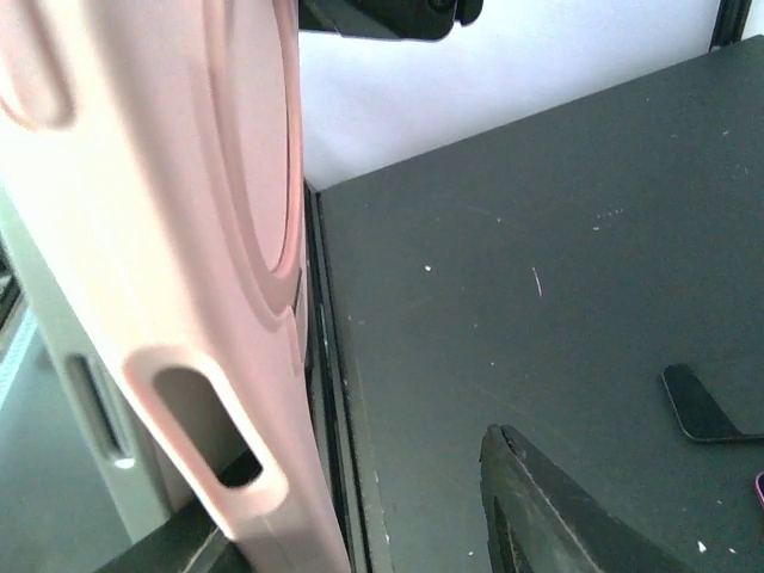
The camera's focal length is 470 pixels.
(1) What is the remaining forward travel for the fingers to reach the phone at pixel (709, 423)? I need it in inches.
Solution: 9 inches.
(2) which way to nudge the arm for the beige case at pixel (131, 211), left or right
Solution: Left, no doubt.
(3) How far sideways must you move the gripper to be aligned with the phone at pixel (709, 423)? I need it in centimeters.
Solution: 26 centimeters to the right.
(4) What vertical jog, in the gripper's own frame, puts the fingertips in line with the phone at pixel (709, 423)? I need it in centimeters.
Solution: Shift 19 centimeters down.
